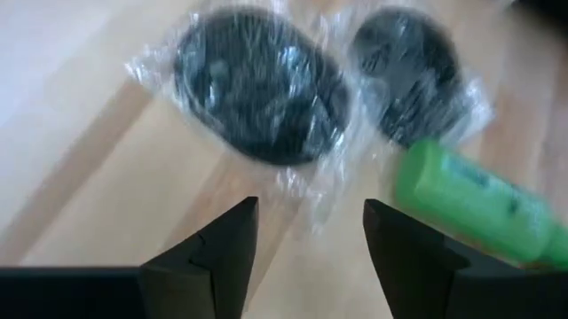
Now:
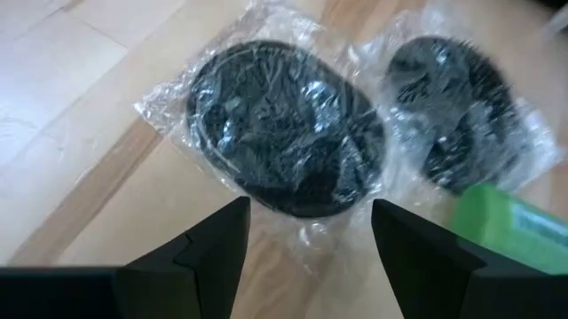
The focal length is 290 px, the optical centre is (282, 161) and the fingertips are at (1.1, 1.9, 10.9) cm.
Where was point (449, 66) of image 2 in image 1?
[408, 36]
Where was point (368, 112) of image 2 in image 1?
[335, 76]
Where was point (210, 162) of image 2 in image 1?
[198, 118]
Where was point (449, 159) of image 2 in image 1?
[402, 118]
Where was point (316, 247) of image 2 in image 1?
[290, 189]
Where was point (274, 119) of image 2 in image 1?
[254, 80]
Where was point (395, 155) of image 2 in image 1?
[356, 114]
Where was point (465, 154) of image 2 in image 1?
[415, 114]
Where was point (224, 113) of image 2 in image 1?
[208, 74]
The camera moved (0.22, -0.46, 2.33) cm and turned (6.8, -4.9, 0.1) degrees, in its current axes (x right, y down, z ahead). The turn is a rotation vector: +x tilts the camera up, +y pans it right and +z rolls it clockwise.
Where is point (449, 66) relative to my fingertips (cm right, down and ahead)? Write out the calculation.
Same point in image 1: (408, 36)
Lens distortion: small
With the camera's turn undone = (408, 36) rotated by (-6.8, 4.9, -0.1) degrees = (432, 71)
Parallax in x = 432 - 449 = -17 px
Pixels from centre = 432 - 282 = 150 px
Depth = (focal length * move right - pixels from centre * move ahead) / parallax = (290 * 0.22 - 150 * 2.33) / (-17) = (63.8 - 349.5) / (-17) = -285.7 / (-17) = 16.8 cm
Right of the camera = (x - centre x) * depth / focal length = (449 - 282) * 16.8 / 290 = 9.7 cm
Down from the camera = (y - centre y) * depth / focal length = (66 - 161) * 16.8 / 290 = -5.5 cm
From the fingertips = (right, down, depth) - fingertips = (9.7, -5.5, 16.8) - (1.1, 1.9, 10.9) = (8.6, -7.4, 5.9) cm
Would closing now pinch that exact spot? no
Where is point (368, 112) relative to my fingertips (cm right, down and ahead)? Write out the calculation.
Same point in image 1: (335, 76)
Lens distortion: small
With the camera's turn undone = (335, 76) rotated by (-6.8, 4.9, -0.1) degrees = (359, 111)
Parallax in x = 359 - 368 = -9 px, too small to triangulate
Estimated depth ~ 14.2 cm
Right of the camera = (x - centre x) * depth / focal length = (368 - 282) * 14.2 / 290 = 4.2 cm
Down from the camera = (y - centre y) * depth / focal length = (112 - 161) * 14.2 / 290 = -2.4 cm
From the fingertips = (right, down, depth) - fingertips = (4.2, -2.4, 14.2) - (1.1, 1.9, 10.9) = (3.1, -4.3, 3.3) cm
Would closing now pinch that exact spot? no
